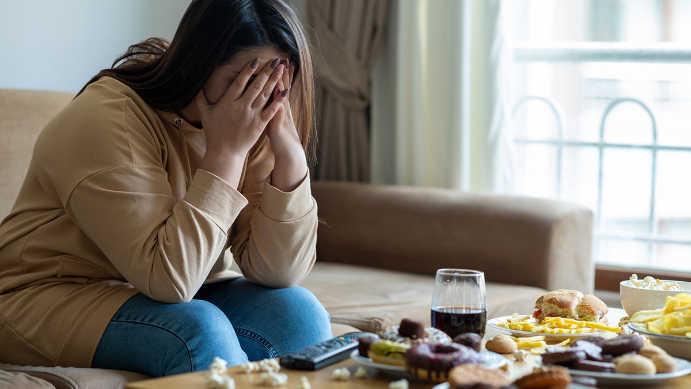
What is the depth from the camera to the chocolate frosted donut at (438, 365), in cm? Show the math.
Edge pixels: (405, 360), (482, 360)
Physical size across the line of sight ≈ 10.0 cm
Apparent size = 482 − 405 = 77 px
Focal length ≈ 1580 px
Depth = focal length × physical size ÷ apparent size = 1580 × 10.0 ÷ 77 = 205.2 cm
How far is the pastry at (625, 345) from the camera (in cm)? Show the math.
Edge pixels: (601, 349), (644, 339)
Physical size across the line of sight ≈ 5.7 cm
Apparent size = √((644 − 601)² + (349 − 339)²) = 44 px
Depth = focal length × physical size ÷ apparent size = 1580 × 5.7 ÷ 44 = 204.7 cm
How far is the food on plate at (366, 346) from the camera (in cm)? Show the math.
Edge pixels: (357, 339), (379, 339)
Physical size across the line of sight ≈ 2.9 cm
Apparent size = 379 − 357 = 22 px
Depth = focal length × physical size ÷ apparent size = 1580 × 2.9 ÷ 22 = 208.3 cm
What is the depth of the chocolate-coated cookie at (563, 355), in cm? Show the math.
Edge pixels: (541, 356), (586, 356)
Physical size across the line of sight ≈ 6.0 cm
Apparent size = 586 − 541 = 45 px
Depth = focal length × physical size ÷ apparent size = 1580 × 6.0 ÷ 45 = 210.7 cm
